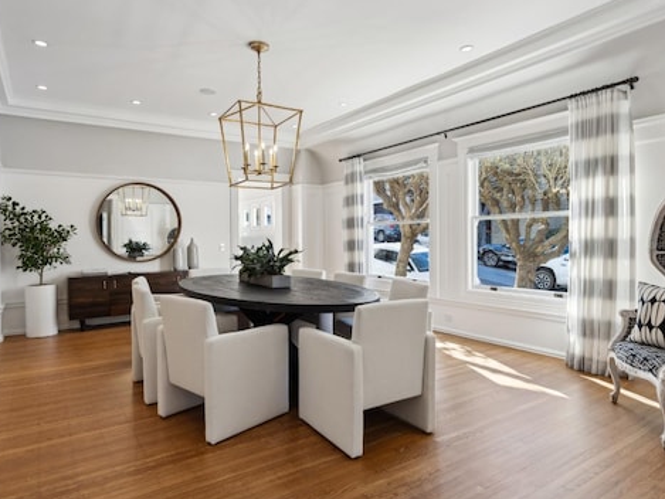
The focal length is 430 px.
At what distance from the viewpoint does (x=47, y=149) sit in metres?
5.45

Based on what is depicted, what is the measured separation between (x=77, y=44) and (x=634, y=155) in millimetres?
4794

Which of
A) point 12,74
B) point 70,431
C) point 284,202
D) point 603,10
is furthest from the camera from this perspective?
point 284,202

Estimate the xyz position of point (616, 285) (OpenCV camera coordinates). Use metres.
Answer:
(2.36, 0.30, 3.69)

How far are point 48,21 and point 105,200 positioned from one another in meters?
2.90

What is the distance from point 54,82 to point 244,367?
13.2ft

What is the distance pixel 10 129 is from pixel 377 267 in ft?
17.0

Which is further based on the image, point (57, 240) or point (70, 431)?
point (57, 240)

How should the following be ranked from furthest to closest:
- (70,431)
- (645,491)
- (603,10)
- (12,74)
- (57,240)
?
(57,240), (12,74), (603,10), (70,431), (645,491)

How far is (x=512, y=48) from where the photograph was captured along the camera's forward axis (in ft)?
12.8

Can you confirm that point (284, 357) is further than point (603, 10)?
No

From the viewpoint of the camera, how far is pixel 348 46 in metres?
3.79

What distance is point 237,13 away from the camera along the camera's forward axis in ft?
10.5

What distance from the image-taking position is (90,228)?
575 cm

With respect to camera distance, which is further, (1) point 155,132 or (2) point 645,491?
(1) point 155,132

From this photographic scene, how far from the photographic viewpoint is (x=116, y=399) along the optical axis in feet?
10.4

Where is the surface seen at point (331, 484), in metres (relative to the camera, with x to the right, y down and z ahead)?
(-0.01, 1.12, 2.07)

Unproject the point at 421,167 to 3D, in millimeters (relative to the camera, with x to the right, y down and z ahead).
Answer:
(1157, -1062, 5694)

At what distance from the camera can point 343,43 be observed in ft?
12.3

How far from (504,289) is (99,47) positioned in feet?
15.3

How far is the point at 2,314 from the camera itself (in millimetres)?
5081

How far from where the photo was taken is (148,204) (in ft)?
20.1

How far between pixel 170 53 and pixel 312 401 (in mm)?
3283
